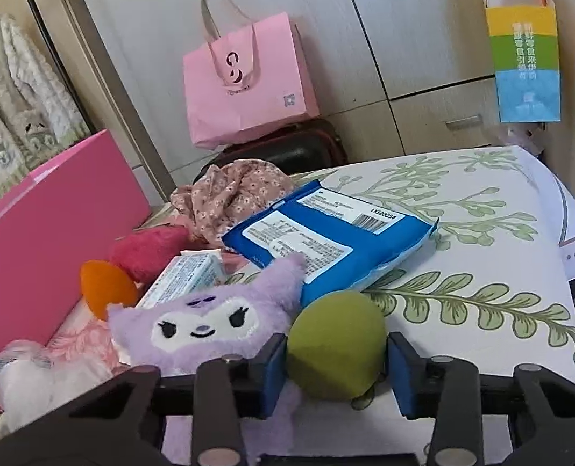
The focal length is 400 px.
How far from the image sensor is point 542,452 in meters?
0.047

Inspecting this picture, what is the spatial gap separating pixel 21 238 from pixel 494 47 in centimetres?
60.8

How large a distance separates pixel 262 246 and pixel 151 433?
172 millimetres

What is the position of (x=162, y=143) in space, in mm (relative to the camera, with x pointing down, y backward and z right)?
(-276, -1176, -388)

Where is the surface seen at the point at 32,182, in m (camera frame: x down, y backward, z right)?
(-0.075, -0.487, -0.367)

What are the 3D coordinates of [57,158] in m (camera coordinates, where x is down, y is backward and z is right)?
(-0.098, -0.447, -0.297)

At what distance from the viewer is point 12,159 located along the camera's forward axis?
40.16 inches

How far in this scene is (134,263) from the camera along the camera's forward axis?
27.7cm

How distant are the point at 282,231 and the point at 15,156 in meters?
1.187

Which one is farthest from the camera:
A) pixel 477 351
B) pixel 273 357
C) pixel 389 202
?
pixel 389 202

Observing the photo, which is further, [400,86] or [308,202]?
[400,86]

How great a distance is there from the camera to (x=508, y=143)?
0.849 meters

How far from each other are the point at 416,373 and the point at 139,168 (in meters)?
1.431

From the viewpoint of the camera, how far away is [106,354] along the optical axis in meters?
0.249

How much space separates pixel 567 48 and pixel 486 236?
453mm

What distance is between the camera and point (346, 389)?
0.423 ft

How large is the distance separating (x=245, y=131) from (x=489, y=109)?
0.620m

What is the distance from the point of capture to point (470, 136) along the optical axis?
964 mm

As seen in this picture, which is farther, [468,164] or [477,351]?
[468,164]

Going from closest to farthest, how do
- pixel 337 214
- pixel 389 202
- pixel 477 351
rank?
1. pixel 477 351
2. pixel 337 214
3. pixel 389 202

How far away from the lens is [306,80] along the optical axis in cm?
86.9

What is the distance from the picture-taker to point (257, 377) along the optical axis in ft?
0.326

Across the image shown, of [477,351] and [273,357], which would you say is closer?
[273,357]
